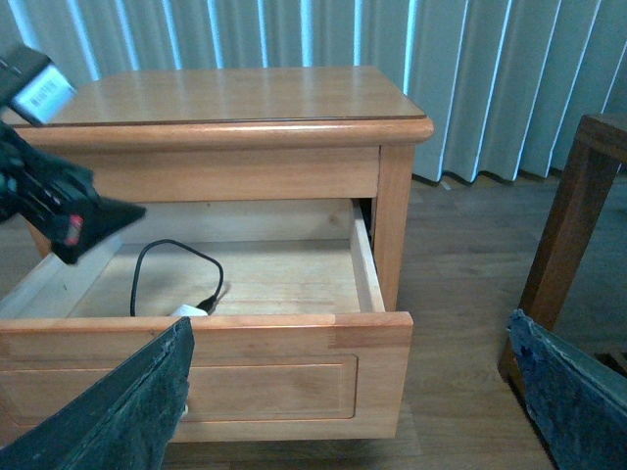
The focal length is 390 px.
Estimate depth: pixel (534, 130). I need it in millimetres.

Roughly 1489 millimetres.

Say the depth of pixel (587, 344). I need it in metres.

I'd say 0.799 metres.

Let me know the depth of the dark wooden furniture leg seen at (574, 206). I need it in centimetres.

Looks like 54.0 centimetres.

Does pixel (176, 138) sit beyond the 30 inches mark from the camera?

nope

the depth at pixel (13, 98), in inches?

It's about 10.3 inches away.

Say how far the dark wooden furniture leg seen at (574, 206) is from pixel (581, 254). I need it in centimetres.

approx 9.0 centimetres

